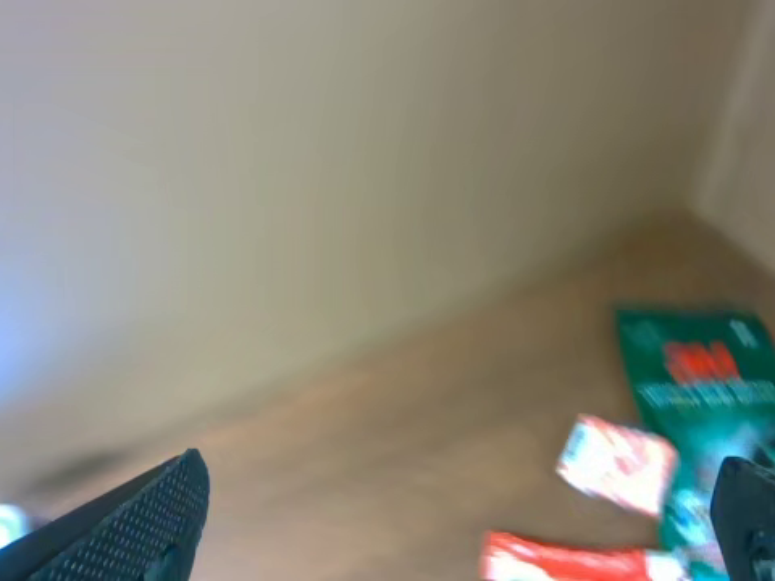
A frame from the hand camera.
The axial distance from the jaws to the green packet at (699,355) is 34.4 centimetres.
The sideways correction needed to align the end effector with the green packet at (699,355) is 22.0 centimetres right.
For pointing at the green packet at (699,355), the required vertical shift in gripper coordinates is down.
